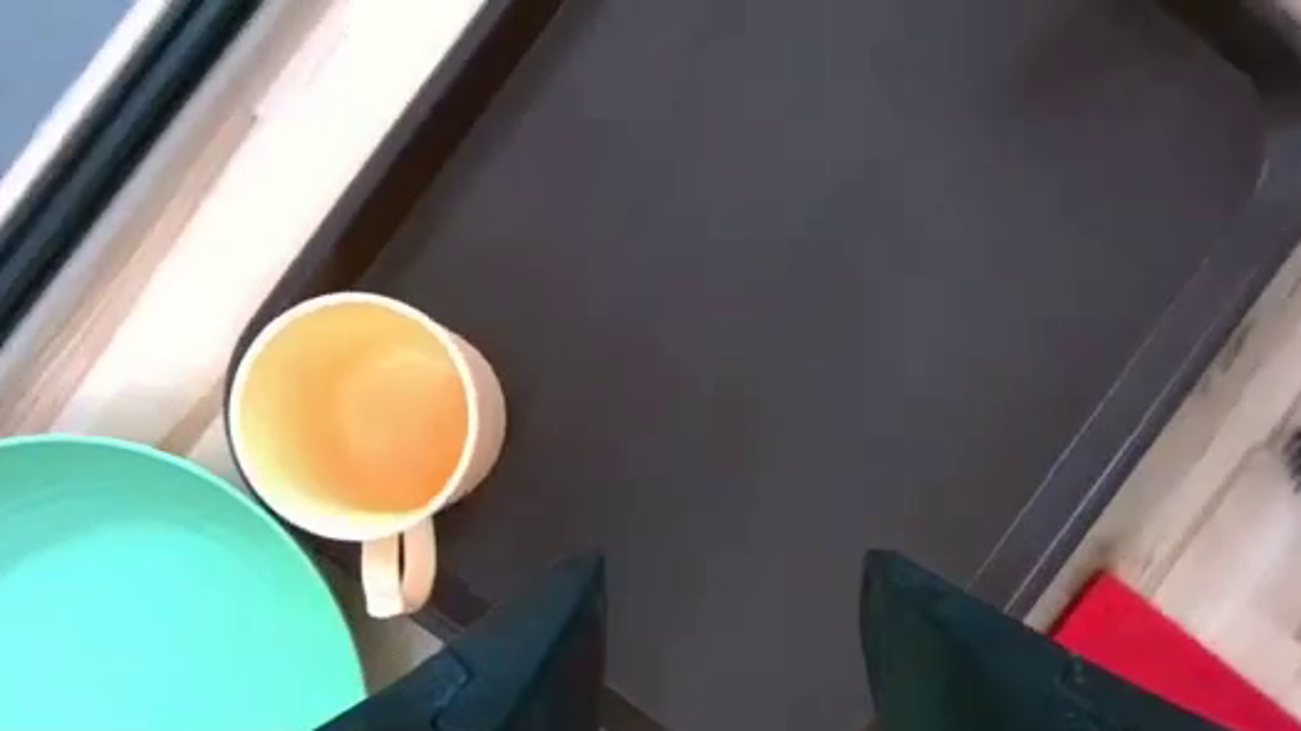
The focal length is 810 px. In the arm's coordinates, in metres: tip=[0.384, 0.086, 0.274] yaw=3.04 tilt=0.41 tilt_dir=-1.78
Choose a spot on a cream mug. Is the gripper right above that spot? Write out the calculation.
Cream mug: at (360, 427)
Where the gripper would land: (669, 530)
Gap right in the picture ≈ -0.138 m
Gap up in the picture ≈ 0.047 m
Picture right, in the arm's axes = (cos(yaw), sin(yaw)) = (cos(3.04), sin(3.04)) = (-0.995, 0.101)
Picture up, in the arm's axes = (-sin(yaw), cos(yaw)) = (-0.101, -0.995)
Move = gap right · picture right + gap up · picture up = -0.138 · (-0.995, 0.101) + 0.047 · (-0.101, -0.995) = (0.133, -0.061) m
Goal = tip + move = (0.384, 0.086) + (0.133, -0.061) = (0.517, 0.025) m
Distance to move = √(0.133² + (-0.061)²) = 0.146 m
Lined up (within 0.02 m)? 0.146 ≥ 0.02, so no
